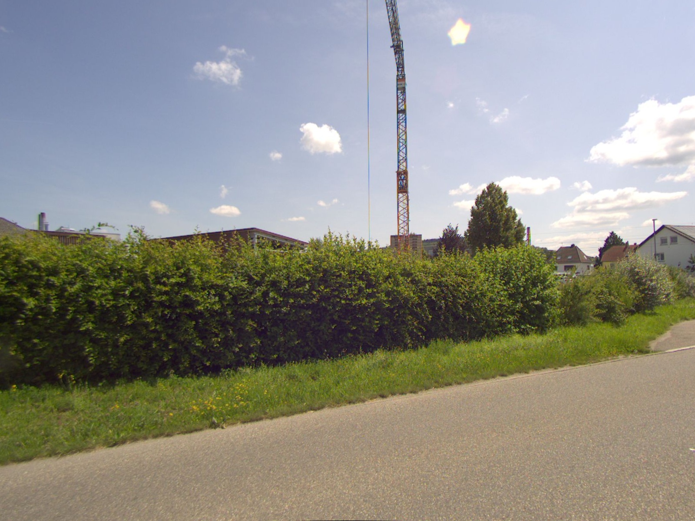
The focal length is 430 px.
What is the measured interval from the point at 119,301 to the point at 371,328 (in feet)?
16.2

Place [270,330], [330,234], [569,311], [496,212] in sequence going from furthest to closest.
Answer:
1. [496,212]
2. [569,311]
3. [330,234]
4. [270,330]

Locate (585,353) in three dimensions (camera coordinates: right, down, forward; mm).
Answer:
(4961, 1852, 8846)

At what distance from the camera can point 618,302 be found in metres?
15.7

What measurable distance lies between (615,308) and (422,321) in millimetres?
9087

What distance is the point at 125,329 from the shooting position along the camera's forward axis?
6675 millimetres

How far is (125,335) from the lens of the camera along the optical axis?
658 centimetres

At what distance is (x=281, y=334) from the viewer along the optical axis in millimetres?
8209

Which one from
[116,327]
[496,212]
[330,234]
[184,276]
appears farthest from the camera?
[496,212]

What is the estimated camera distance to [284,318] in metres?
8.16

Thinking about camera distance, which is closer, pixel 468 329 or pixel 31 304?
pixel 31 304

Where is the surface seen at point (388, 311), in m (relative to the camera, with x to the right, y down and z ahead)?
(0.93, 1.10, 9.61)

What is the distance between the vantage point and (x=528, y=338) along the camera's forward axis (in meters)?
10.4

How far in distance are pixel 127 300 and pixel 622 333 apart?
449 inches

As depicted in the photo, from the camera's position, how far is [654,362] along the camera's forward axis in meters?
7.77

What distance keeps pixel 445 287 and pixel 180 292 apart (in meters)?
6.12

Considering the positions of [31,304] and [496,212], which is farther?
[496,212]

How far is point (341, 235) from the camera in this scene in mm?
9249

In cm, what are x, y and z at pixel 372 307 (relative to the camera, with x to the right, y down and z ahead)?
(54, 99, 931)

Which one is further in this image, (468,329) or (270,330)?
(468,329)

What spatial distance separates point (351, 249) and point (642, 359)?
5950 mm

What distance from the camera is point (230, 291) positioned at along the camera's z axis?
739 cm

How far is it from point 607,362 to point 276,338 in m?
6.21
